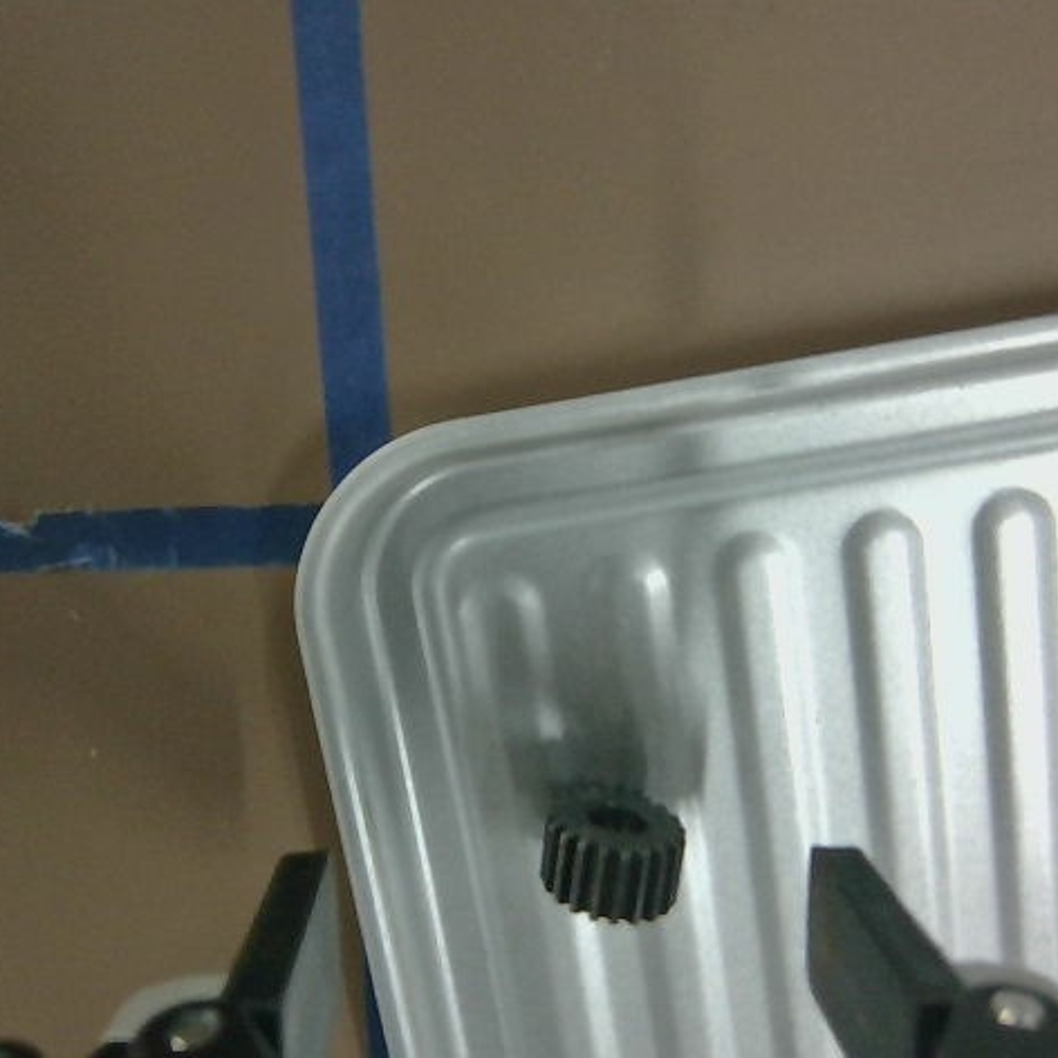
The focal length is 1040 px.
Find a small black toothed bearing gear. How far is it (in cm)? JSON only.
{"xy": [613, 846], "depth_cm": 15.3}
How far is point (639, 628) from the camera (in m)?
0.167
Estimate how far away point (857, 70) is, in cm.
15.0
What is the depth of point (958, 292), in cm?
15.7
